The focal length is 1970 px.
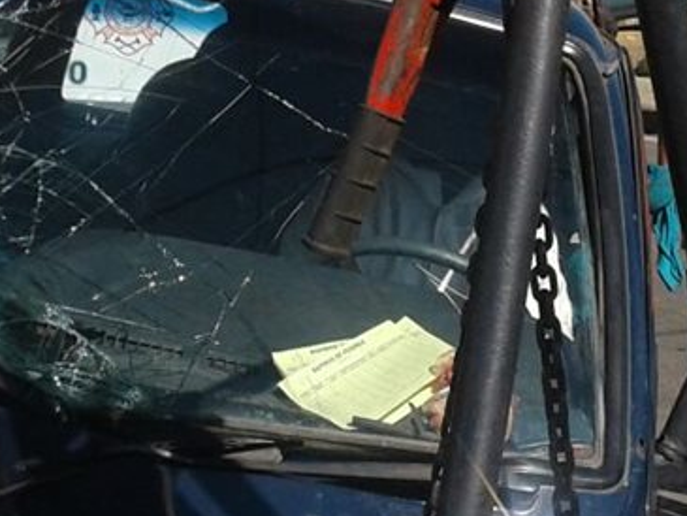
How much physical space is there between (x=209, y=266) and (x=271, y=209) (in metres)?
0.17

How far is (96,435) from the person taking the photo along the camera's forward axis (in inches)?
113

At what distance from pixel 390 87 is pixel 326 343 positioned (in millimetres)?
1039

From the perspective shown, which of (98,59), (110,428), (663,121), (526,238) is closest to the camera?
(526,238)

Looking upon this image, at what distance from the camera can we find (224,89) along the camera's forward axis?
345 centimetres

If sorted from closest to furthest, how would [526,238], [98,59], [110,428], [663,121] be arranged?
[526,238] → [663,121] → [110,428] → [98,59]

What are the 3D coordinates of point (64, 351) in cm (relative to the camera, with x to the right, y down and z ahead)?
(-43, 14, 302)

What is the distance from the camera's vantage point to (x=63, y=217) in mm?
3236

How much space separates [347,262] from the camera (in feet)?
10.7

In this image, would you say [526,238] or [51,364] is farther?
[51,364]

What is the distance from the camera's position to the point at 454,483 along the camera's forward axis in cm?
194

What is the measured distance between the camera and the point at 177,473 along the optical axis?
9.26 ft

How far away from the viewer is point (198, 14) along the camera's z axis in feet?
11.5

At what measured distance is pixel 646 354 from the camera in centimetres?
330

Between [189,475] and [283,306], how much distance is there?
44cm

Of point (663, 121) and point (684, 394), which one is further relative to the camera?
point (684, 394)

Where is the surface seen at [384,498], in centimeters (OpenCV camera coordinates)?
(6, 35, 286)

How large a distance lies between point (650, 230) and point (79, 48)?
1.05 metres

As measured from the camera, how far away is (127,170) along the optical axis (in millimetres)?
3339

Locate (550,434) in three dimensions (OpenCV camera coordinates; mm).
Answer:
(278, 239, 2712)

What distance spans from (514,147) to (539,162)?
0.03m

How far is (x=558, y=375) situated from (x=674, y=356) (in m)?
6.27
